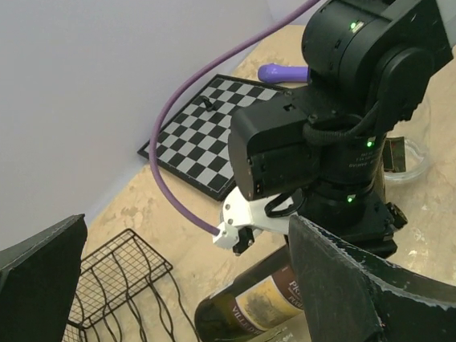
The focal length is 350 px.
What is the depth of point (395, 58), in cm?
19.8
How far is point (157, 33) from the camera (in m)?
0.826
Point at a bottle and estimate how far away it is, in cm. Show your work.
Location: (258, 302)
Opposite edges: (235, 279), (268, 330)
Size in pixels = sqrt((268 - 235)**2 + (330 - 279)**2) = 61 px
Physical size ~ 7.0 cm
Distance from the camera = focal length * physical size / size in pixels = 350 * 7.0 / 61 = 40.2 cm
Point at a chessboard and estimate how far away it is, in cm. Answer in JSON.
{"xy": [193, 133], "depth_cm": 83.2}
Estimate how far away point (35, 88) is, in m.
0.683
